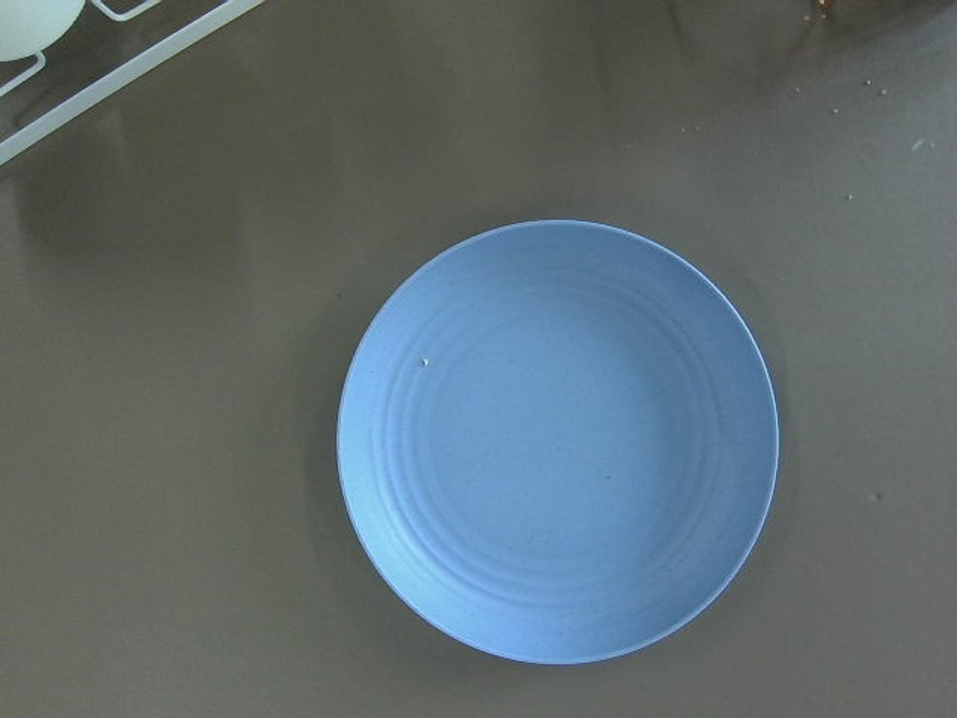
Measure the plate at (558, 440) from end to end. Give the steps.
True span ≈ 22.8 cm
Opposite edges: (558, 220), (558, 663)
Span in pixels = 663 - 220 = 443 px
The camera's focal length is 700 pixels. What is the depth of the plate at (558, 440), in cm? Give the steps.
Depth = focal length · true span / span in pixels = 700 · 22.8 / 443 = 36.0 cm
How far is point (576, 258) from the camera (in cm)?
37.2
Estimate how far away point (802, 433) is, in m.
0.380
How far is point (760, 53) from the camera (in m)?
0.386
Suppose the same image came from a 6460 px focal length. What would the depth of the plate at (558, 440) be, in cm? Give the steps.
Depth = focal length · true span / span in pixels = 6460 · 22.8 / 443 = 332.5 cm
